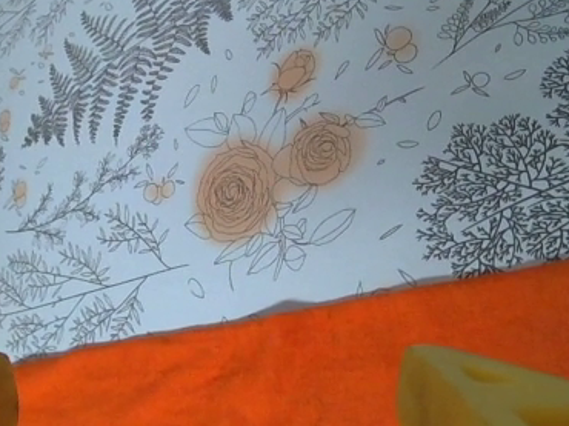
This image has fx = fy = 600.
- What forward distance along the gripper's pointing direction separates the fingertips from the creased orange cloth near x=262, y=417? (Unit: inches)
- About 3.3 inches.
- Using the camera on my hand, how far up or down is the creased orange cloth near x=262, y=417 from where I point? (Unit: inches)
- Down by 4.2 inches.
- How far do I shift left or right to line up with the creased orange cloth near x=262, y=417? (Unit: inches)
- Right by 0.9 inches.
